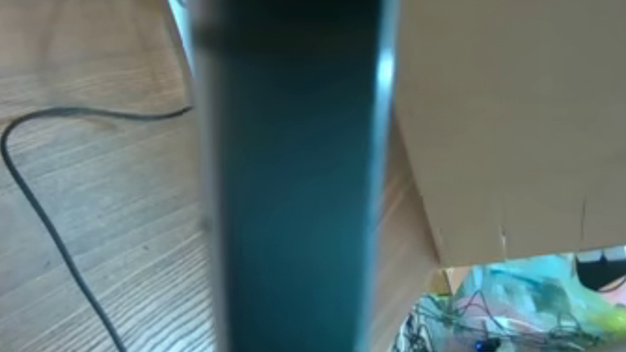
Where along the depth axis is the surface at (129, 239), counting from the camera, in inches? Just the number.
18.7

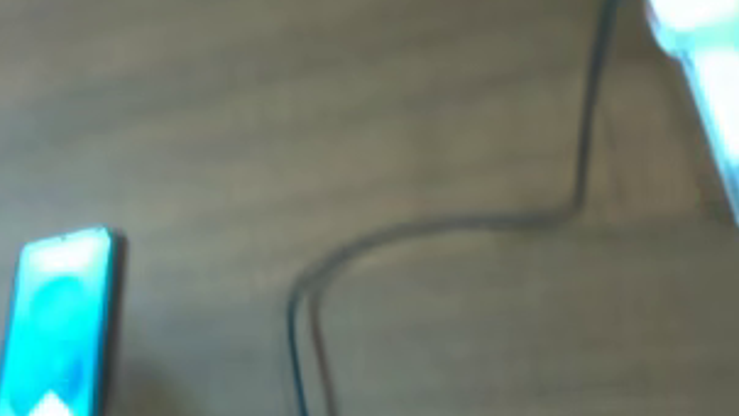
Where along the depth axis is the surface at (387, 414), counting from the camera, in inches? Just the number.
15.9

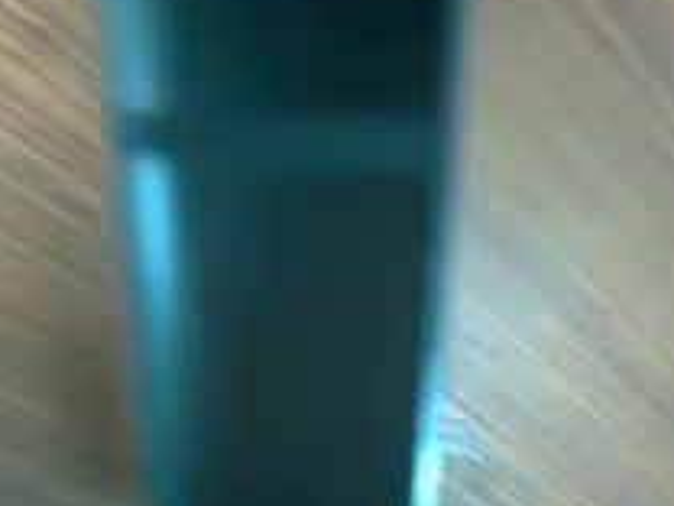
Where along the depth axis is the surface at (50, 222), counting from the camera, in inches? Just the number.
8.7

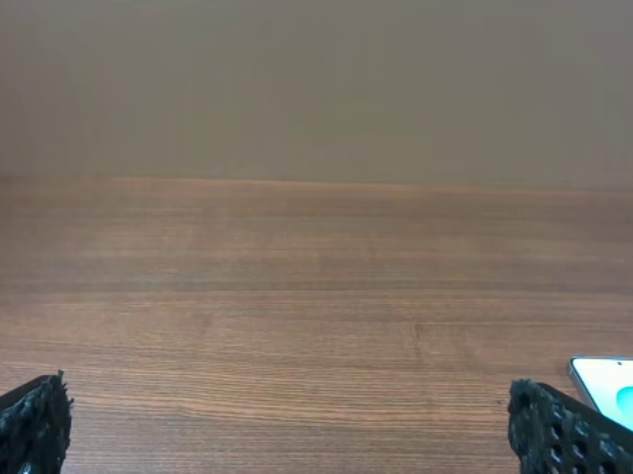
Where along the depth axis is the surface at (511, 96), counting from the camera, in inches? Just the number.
22.7

